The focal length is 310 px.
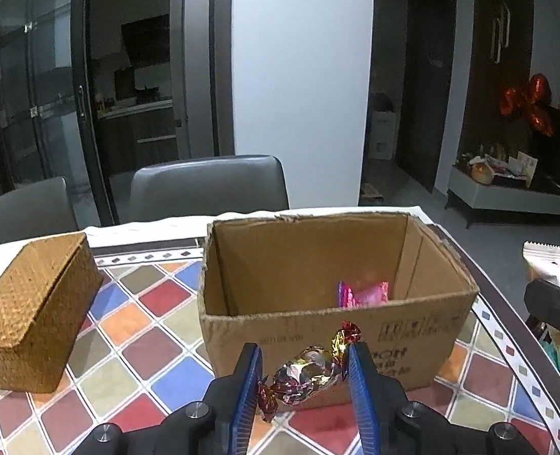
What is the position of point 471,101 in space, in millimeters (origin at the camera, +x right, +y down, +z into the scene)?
(1444, -1045, 1982)

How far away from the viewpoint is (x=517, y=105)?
1839 millimetres

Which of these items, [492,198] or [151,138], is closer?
[492,198]

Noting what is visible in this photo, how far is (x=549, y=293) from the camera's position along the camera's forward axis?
104mm

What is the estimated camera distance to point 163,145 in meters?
3.166

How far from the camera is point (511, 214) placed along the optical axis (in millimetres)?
2233

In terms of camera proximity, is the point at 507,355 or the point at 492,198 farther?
the point at 492,198

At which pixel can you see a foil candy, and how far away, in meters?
(308,374), 0.105 meters

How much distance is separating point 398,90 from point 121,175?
3.265 metres

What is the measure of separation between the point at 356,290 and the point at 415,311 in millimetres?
172

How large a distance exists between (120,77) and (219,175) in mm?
3388

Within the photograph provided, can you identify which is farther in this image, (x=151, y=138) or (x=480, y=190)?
(x=151, y=138)

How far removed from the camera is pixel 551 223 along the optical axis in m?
2.236

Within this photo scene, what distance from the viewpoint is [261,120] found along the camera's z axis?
131.6cm

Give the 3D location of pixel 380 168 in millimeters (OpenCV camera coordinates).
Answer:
(1074, -665, 3257)

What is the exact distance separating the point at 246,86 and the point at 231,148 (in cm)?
28.6

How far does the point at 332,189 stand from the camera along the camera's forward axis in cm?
150.6

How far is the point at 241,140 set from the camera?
4.435ft
